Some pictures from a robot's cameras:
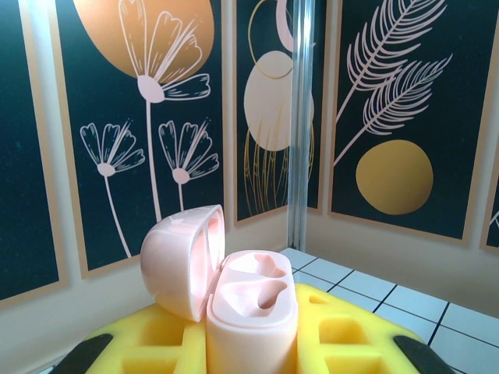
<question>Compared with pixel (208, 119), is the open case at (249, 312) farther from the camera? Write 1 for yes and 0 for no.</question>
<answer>0</answer>
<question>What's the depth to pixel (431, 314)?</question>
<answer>About 0.573m.</answer>
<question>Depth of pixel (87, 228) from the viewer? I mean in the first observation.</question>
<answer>About 0.496m.</answer>
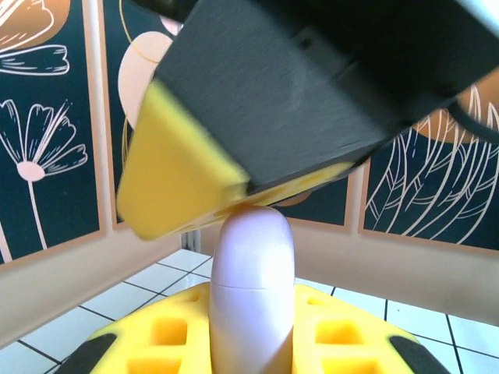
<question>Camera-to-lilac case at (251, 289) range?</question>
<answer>About 0.066m.</answer>
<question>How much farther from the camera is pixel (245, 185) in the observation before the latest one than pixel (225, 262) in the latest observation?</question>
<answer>0.686m.</answer>
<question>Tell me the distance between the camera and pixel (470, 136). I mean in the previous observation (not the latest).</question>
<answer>About 0.614m.</answer>
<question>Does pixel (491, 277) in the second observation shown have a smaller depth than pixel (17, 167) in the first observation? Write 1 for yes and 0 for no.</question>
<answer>0</answer>
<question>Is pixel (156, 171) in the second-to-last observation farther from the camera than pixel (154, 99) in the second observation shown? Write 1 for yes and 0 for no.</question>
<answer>1</answer>
